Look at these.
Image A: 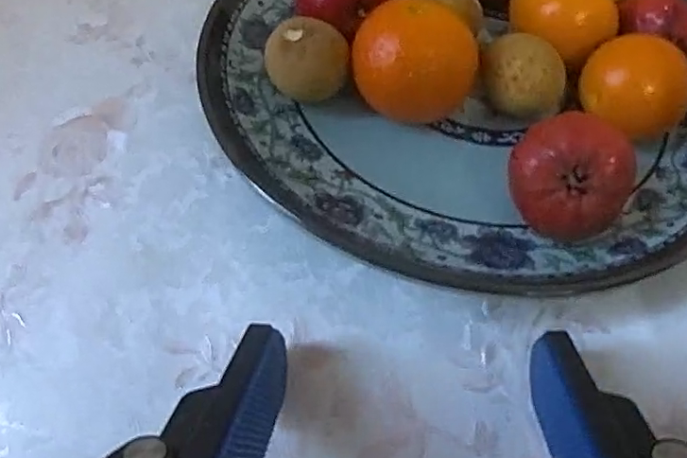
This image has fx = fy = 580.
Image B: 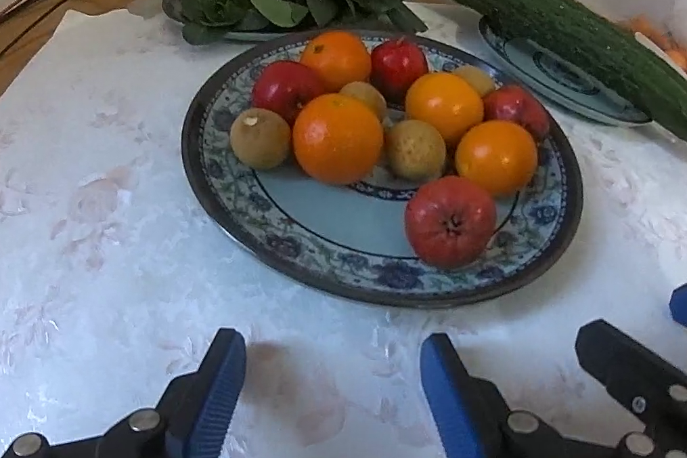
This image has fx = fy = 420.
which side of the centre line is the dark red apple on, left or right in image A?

Right

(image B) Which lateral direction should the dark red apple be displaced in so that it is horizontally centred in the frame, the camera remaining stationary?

Left

